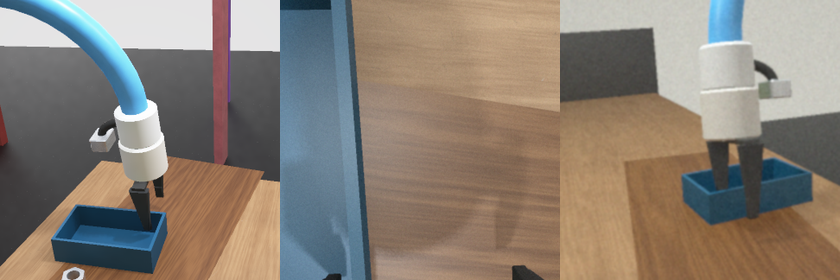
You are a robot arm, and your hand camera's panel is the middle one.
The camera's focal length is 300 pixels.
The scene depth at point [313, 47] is 5.8 inches.
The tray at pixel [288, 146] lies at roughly 5.8 inches from the camera.
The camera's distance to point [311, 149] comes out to 5.9 inches.
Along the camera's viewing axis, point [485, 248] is 6.6 inches out.
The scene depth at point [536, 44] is 6.6 inches.
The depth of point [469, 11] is 6.4 inches.
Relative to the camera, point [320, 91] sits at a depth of 5.9 inches.
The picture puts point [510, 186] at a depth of 6.6 inches.
